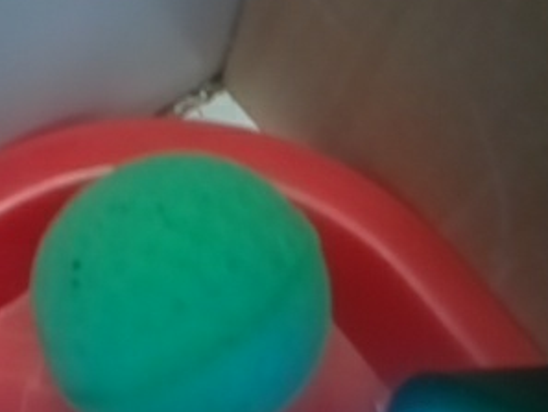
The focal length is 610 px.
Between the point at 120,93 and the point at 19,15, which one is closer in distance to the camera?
the point at 19,15

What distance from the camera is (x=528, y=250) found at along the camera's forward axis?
92 mm

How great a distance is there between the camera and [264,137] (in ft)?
0.35

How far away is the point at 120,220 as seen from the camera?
0.07 meters

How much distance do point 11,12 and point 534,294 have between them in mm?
84

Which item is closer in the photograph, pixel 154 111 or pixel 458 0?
pixel 458 0

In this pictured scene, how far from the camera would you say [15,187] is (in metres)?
0.09

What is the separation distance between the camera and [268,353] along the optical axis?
0.07m

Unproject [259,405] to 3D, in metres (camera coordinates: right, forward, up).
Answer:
(-0.002, 0.077, -0.025)

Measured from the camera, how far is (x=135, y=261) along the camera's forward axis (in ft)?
0.23

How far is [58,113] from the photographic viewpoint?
101 mm

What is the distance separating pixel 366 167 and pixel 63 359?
6.2 centimetres

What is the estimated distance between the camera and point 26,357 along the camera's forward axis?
0.327ft

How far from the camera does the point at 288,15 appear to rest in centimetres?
10.3

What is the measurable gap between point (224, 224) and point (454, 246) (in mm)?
48

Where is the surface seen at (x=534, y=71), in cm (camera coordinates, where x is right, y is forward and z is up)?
(3.0, 7.6, 1.5)

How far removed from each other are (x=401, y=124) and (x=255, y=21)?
3.3 centimetres

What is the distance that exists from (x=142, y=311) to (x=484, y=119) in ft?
0.17

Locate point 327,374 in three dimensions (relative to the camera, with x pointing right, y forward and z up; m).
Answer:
(0.010, 0.112, -0.030)

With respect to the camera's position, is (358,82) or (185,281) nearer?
(185,281)
